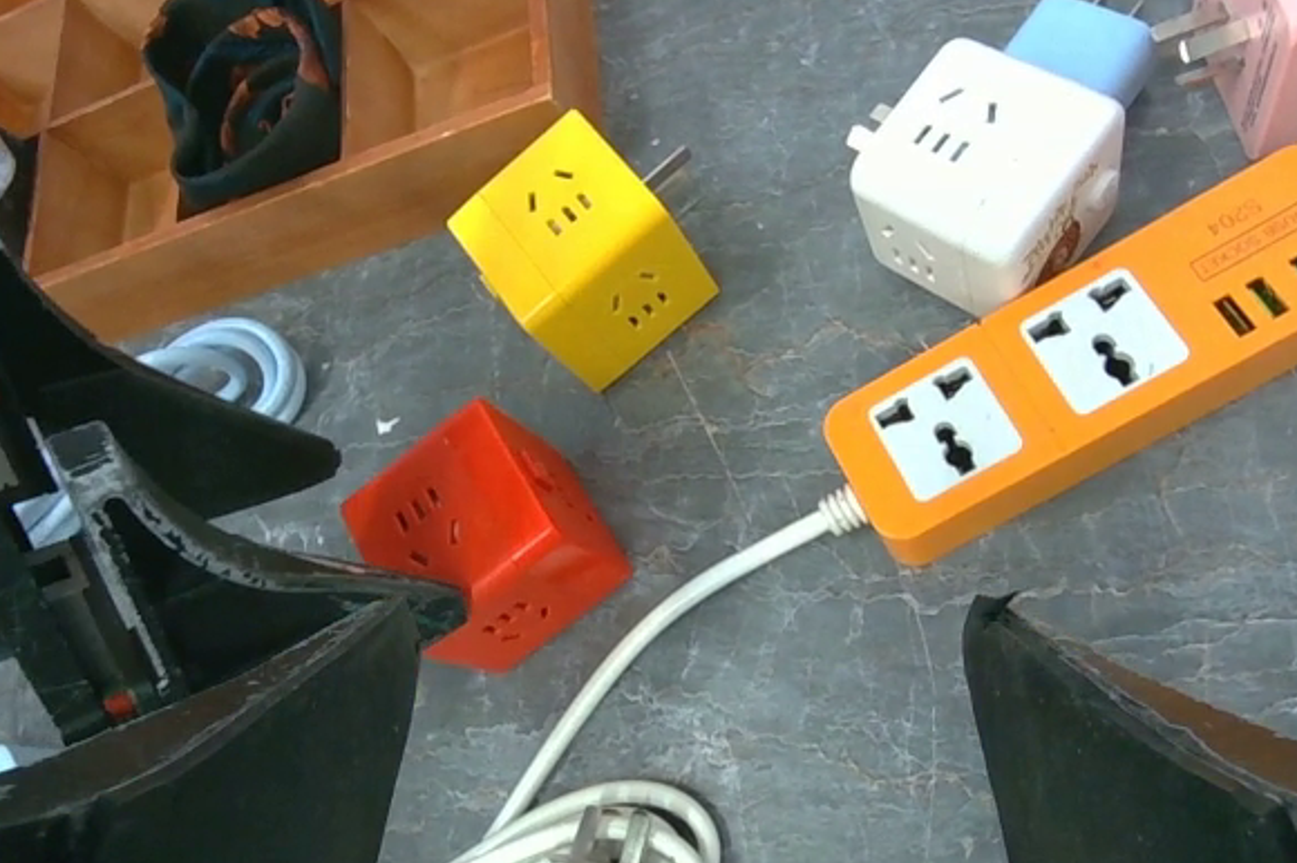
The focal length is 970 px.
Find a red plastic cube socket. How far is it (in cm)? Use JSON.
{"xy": [477, 519], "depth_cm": 28.7}
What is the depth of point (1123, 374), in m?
0.271
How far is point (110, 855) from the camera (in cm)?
7.2
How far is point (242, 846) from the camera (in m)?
0.093
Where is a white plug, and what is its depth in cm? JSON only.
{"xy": [985, 177], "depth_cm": 26.6}
